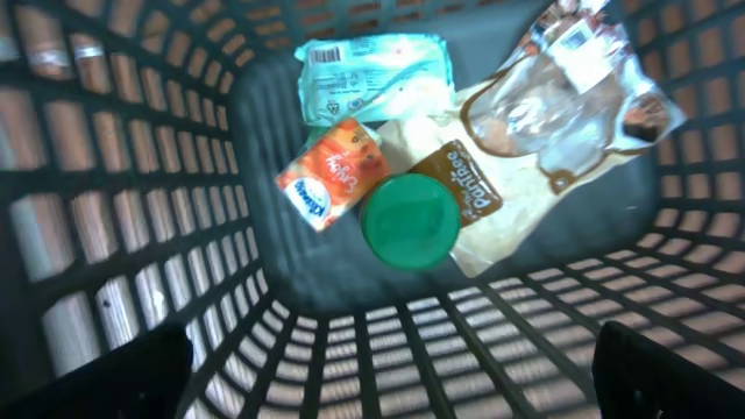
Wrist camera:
For the teal packet at (x=373, y=76) and the orange packet at (x=332, y=175), which is closer to the gripper's fingertips?
Answer: the orange packet
Looking at the picture, would you say the brown-labelled cream bag at (x=473, y=185) is left or right of the orange packet at (x=332, y=175)?
Answer: right
Answer down or up: on screen, which way is the brown-labelled cream bag at (x=473, y=185) from the teal packet at (x=373, y=76)?
Answer: down
would the gripper's fingertips end up beyond the brown-labelled cream bag at (x=473, y=185) after going 0.1 m forward? Reply YES or NO.
Answer: NO
